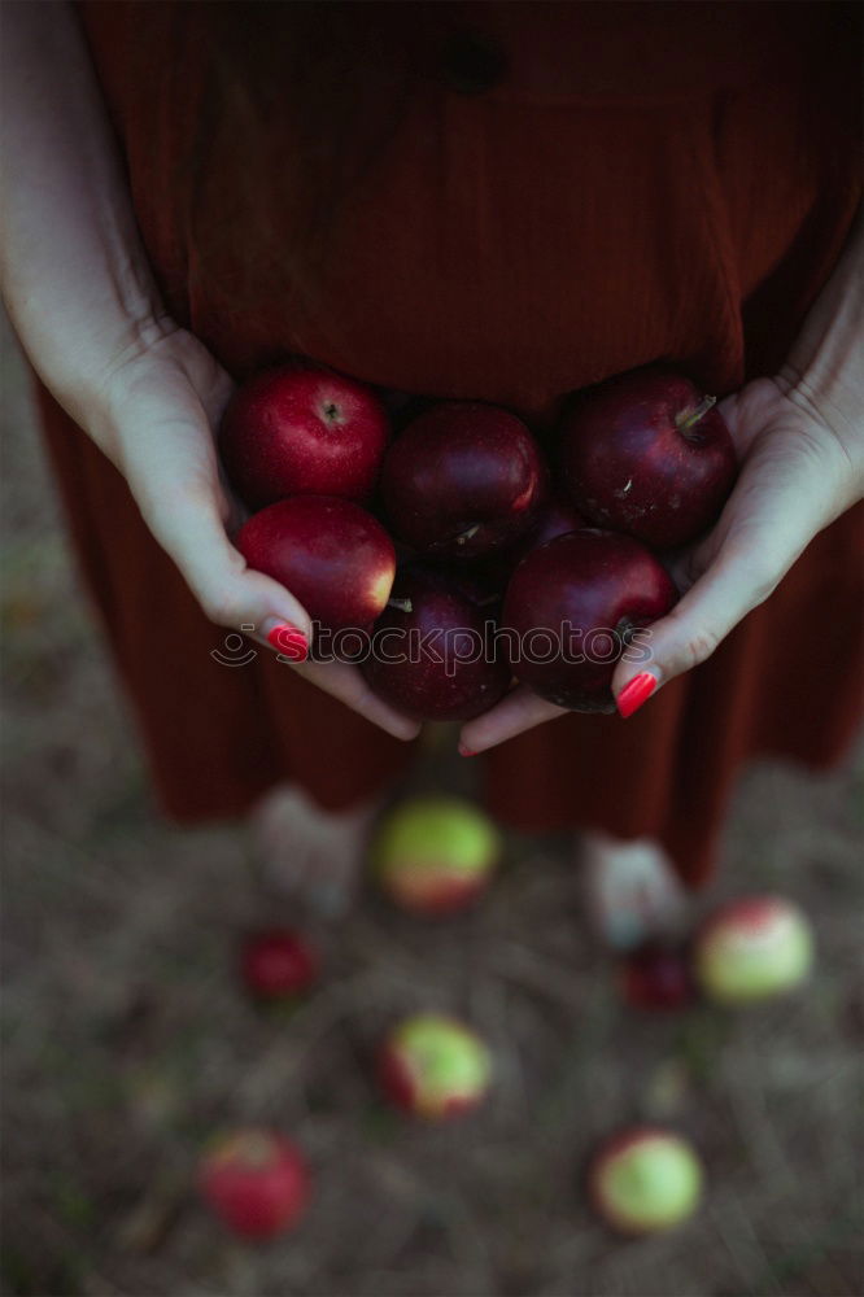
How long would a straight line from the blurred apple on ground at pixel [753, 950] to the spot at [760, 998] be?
Just about 1.1 inches.
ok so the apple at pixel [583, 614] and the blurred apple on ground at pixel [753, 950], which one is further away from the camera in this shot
Probably the blurred apple on ground.
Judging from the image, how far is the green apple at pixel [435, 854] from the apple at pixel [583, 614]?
12.5 inches
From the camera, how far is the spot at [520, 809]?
I'd estimate 29.9 inches.
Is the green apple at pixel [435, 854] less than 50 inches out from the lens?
Yes.
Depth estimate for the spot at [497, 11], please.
About 19.6 inches from the camera.
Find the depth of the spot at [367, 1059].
I'd say 33.0 inches.
